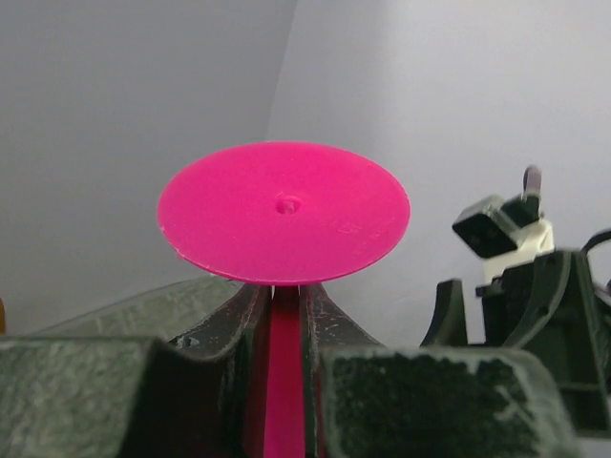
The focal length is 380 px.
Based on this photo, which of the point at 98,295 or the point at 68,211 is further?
the point at 98,295

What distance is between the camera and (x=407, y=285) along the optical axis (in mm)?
765

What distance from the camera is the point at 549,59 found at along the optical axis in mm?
566

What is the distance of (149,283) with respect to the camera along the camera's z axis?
34.45 inches

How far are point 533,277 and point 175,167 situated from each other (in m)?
0.688

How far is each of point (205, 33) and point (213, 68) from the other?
64mm

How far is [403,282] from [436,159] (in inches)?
10.03

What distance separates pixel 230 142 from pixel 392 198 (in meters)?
0.780

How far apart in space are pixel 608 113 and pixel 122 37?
73.8 centimetres

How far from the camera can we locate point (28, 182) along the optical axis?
57.8cm

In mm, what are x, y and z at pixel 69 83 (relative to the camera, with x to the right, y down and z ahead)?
(-352, -222, 553)

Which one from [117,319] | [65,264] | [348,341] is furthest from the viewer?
[117,319]

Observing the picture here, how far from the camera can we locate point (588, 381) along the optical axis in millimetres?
196

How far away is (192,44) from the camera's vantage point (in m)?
0.662

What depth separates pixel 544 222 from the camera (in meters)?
0.271

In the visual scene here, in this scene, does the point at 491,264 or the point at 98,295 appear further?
the point at 98,295

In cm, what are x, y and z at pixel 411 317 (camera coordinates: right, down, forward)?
(22.2, 17.7, 77.1)

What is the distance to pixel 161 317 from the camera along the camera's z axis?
32.32 inches

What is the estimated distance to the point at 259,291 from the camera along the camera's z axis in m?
0.111

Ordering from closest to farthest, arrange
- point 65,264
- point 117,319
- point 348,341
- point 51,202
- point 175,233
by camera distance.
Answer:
point 348,341, point 175,233, point 51,202, point 65,264, point 117,319

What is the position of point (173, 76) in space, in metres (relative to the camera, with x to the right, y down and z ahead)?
(-0.236, -0.278, 0.667)

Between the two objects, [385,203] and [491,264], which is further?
[491,264]

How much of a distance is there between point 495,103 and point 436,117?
0.097 m
